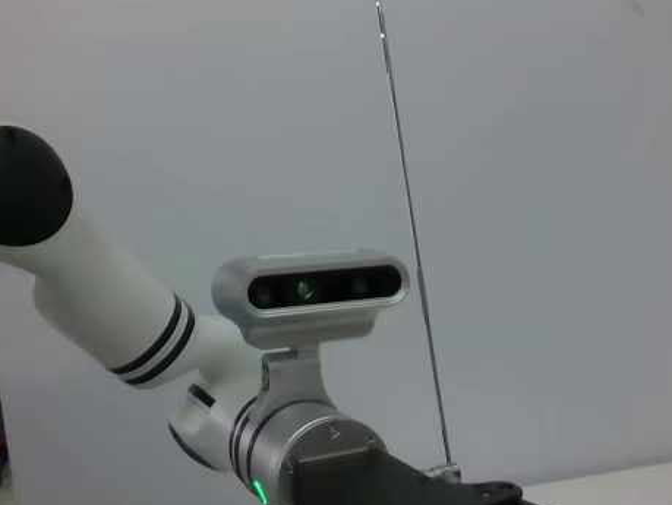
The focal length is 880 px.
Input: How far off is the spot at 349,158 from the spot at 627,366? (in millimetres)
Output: 321
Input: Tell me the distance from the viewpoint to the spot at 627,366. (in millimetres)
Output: 823
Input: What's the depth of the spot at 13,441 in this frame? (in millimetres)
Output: 799
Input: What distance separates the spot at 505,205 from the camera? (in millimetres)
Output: 820
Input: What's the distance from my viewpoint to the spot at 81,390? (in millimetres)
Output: 801
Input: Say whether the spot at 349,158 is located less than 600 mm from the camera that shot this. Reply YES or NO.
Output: NO
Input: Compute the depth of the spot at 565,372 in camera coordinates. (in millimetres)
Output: 821
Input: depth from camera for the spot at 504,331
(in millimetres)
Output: 819
